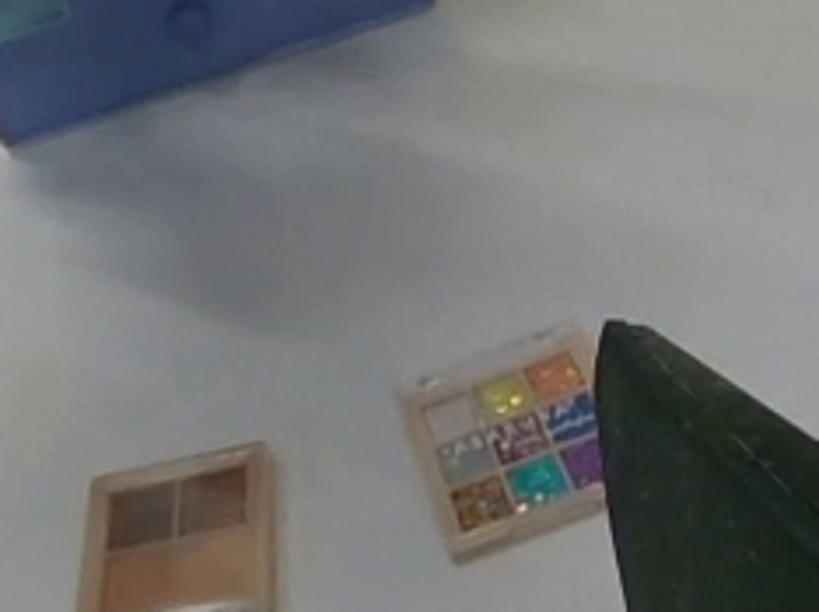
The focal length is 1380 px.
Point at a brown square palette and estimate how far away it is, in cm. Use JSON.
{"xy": [176, 554], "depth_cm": 46.9}
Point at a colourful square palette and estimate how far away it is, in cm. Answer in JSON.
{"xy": [505, 431], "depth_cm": 46.8}
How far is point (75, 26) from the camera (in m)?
0.653
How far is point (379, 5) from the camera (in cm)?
66.7
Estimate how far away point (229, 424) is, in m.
0.511
